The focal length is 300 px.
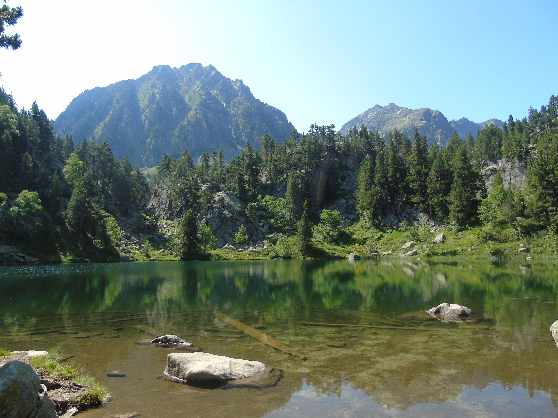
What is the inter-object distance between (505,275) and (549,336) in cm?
2919

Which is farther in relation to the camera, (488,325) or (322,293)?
(322,293)

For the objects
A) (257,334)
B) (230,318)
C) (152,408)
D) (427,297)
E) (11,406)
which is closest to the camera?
(11,406)

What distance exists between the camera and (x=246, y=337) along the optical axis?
14.8 m

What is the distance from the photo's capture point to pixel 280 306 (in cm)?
2262

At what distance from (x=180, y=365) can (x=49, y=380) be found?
140 inches

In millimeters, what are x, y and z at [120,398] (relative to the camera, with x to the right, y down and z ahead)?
(-4489, 5372, 8609)

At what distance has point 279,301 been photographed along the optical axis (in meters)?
24.9

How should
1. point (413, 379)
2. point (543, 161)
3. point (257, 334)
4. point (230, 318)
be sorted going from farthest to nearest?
point (543, 161) > point (230, 318) > point (257, 334) > point (413, 379)

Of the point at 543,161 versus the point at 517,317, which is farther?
the point at 543,161

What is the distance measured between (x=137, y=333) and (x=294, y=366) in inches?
367

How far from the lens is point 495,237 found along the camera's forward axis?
73.9 meters

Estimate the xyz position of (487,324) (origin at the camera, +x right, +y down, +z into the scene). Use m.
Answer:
(11.20, 6.21, 16.33)

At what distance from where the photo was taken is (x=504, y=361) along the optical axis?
11.1 m

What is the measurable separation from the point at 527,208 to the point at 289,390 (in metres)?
86.8

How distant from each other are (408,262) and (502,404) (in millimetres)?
63943

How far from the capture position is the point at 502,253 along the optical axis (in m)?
68.9

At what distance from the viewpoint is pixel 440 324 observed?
1670 cm

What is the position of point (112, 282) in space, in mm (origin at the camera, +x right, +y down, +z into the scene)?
(-21507, 9500, 39188)

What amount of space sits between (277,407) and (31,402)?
18.1ft

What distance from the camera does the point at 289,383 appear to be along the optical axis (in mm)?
9547

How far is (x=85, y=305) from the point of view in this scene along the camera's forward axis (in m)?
23.4

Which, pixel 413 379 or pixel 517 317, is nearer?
pixel 413 379
